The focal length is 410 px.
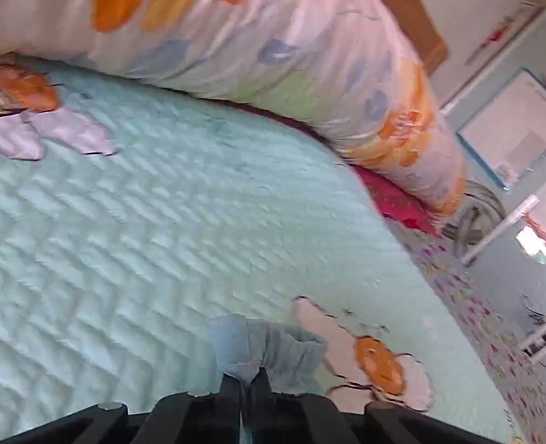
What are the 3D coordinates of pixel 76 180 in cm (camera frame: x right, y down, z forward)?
(-12.0, -2.9, 23.0)

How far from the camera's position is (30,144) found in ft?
0.706

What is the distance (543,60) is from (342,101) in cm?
213.5

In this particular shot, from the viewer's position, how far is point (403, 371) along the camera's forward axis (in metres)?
0.369

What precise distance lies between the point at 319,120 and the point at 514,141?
6.338 ft

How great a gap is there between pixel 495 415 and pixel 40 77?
688mm

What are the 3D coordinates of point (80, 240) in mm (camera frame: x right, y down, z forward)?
(-104, 8, 202)

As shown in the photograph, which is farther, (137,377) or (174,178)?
(174,178)

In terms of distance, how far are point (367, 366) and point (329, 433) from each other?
269 millimetres

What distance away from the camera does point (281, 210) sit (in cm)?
41.6

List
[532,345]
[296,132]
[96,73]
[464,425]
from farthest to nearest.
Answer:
[532,345] > [296,132] > [464,425] > [96,73]

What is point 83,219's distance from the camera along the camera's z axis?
21.3 centimetres

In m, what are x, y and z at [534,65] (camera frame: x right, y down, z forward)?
(1.476, -0.934, 1.815)

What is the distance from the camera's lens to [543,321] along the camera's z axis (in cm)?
176.3

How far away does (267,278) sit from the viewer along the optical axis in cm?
30.9

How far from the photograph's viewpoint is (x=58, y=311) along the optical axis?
0.164m

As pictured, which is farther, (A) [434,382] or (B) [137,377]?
(A) [434,382]

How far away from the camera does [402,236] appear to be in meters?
0.851

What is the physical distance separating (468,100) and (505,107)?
220 mm

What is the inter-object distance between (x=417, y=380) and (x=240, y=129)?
33.7cm

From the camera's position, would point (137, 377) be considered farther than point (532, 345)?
No

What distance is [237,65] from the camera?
1.006 ft

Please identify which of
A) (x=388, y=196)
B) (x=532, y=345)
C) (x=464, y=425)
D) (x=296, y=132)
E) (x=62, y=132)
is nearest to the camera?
(x=62, y=132)
